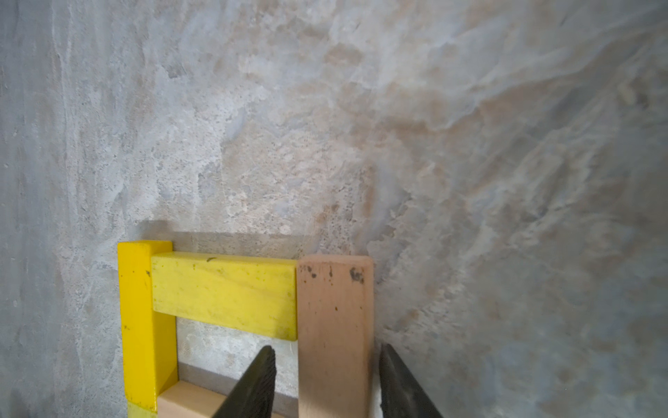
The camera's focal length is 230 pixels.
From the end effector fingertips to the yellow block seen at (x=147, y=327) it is 10.7 centimetres.
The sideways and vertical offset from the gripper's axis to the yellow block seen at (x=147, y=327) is 10.1 centimetres left and 2.1 centimetres down.
